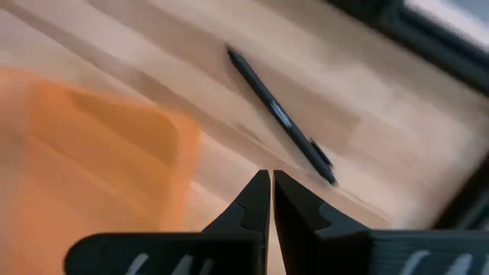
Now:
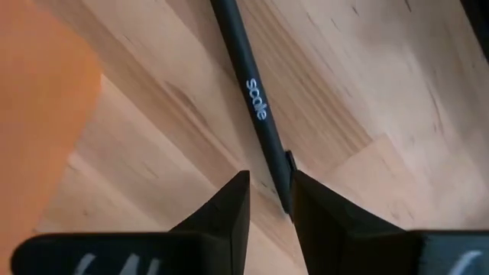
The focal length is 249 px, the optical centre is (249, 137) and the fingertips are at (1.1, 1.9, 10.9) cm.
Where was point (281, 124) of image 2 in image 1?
[301, 126]
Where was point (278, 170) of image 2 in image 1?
[311, 156]
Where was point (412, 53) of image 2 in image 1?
[359, 62]
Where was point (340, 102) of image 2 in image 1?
[329, 102]
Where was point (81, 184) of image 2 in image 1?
[199, 199]
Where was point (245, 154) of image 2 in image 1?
[288, 152]
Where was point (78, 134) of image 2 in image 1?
[193, 169]
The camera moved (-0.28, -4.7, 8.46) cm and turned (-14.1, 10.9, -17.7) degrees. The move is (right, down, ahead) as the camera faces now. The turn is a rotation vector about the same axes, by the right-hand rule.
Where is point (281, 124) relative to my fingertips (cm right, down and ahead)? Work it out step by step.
In image 1: (301, 126)
Lens distortion: small
Corrected for the turn = (301, 126) rotated by (14.1, -10.9, 17.7) degrees = (265, 74)
Shift in y = 74 - 124 = -50 px
Pixels from centre = 74 - 137 = -63 px
Depth = (focal length * move down - pixels from centre * move ahead) / shift = (249 * (-4.7) - (-63) * 8.46) / (-50) = (-1170.3 - (-532.98)) / (-50) = -637.32 / (-50) = 12.7 cm
Right of the camera = (x - centre x) * depth / focal length = (281 - 249) * 12.7 / 249 = 1.6 cm
Down from the camera = (y - centre y) * depth / focal length = (124 - 137) * 12.7 / 249 = -0.7 cm
Offset = (right, down, depth) - fingertips = (1.6, -0.7, 12.7) - (1.1, 1.9, 10.9) = (0.5, -2.6, 1.8) cm
Would closing now pinch that exact spot? no
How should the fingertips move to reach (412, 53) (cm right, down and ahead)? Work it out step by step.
In image 1: (359, 62)
Lens distortion: small
Corrected for the turn = (359, 62) rotated by (14.1, -10.9, 17.7) degrees = (341, 30)
Shift in x = 341 - 412 = -71 px
Pixels from centre = 341 - 249 = 92 px
Depth = (focal length * move right - pixels from centre * move ahead) / shift = (249 * (-0.28) - 92 * 8.46) / (-71) = (-69.72 - 778.32) / (-71) = -848.04 / (-71) = 11.9 cm
Right of the camera = (x - centre x) * depth / focal length = (412 - 249) * 11.9 / 249 = 7.8 cm
Down from the camera = (y - centre y) * depth / focal length = (53 - 137) * 11.9 / 249 = -4.0 cm
Offset = (right, down, depth) - fingertips = (7.8, -4.0, 11.9) - (1.1, 1.9, 10.9) = (6.7, -5.9, 1.0) cm
Would closing now pinch that exact spot? no
